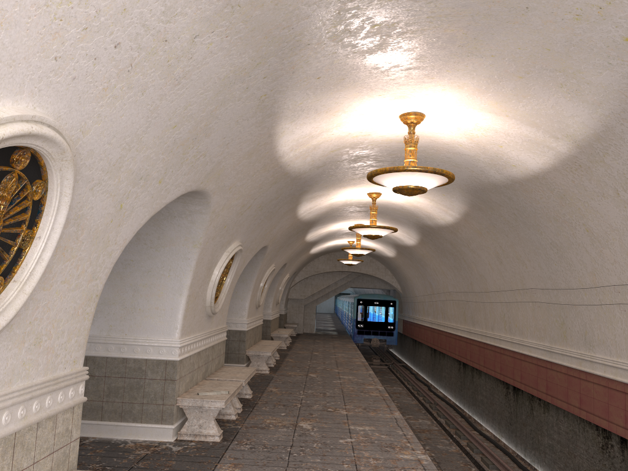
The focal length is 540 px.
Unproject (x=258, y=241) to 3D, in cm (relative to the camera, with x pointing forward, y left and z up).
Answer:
(1022, 104, -12)

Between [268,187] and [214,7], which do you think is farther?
[268,187]

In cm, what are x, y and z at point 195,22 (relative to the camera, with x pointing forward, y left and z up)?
(306, 67, 120)

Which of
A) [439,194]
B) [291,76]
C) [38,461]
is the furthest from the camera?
[439,194]

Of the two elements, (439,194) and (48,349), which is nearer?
(48,349)

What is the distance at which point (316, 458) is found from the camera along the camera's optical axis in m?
6.25

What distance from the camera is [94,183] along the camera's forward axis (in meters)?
3.43

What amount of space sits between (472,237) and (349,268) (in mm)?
14430

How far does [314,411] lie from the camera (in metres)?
8.82

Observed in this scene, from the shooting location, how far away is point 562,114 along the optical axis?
17.4ft

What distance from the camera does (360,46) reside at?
443 cm

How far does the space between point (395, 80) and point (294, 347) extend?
1524 centimetres

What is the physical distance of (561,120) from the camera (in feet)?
17.7

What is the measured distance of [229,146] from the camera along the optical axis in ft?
16.8

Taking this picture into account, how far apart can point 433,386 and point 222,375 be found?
11337mm

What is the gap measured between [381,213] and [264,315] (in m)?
6.91

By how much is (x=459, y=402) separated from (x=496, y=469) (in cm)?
567

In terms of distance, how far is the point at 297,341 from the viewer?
71.6 ft

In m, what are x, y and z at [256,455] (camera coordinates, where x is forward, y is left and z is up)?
(6.25, 0.66, -2.53)

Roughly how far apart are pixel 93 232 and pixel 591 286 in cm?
648

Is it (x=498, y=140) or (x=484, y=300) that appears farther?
(x=484, y=300)

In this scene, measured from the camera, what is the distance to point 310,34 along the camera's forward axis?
3965 mm

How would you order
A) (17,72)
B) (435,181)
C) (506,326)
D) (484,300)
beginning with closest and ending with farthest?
(17,72) < (435,181) < (506,326) < (484,300)
